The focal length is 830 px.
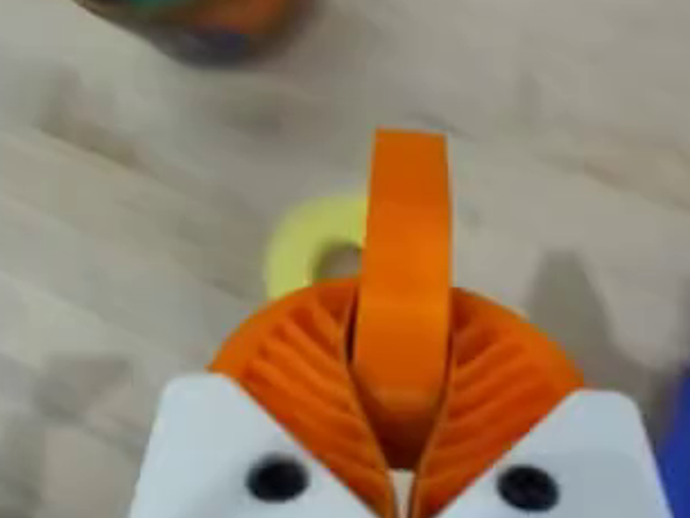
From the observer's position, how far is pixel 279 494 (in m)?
0.14

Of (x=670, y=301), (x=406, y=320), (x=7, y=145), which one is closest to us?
(x=406, y=320)

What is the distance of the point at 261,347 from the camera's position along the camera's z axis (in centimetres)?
17.0

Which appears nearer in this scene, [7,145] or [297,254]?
[297,254]

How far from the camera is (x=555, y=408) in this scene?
15.1cm

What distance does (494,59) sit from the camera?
0.47 meters

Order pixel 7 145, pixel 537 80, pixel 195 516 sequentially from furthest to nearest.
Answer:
1. pixel 7 145
2. pixel 537 80
3. pixel 195 516

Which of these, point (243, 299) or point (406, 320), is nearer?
point (406, 320)

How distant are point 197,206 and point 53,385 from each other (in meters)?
0.14

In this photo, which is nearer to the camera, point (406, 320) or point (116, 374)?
point (406, 320)

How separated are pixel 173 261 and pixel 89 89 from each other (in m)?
0.13

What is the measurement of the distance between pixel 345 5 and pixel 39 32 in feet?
0.68

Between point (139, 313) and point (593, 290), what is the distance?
0.27m

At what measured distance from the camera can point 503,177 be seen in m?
0.46

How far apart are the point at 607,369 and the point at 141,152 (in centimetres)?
30.6

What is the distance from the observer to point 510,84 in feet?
1.54

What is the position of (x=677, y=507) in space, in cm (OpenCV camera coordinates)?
(15.4, 11.5, 37.9)

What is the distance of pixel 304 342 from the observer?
171 millimetres

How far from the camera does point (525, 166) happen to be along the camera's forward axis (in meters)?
0.46

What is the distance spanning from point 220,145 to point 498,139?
16.8cm

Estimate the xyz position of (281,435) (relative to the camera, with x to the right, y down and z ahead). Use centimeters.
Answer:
(-1.1, 3.1, 14.6)

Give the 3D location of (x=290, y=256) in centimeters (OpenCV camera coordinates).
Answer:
(-3.1, -0.1, 47.1)

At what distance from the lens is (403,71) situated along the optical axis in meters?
0.48
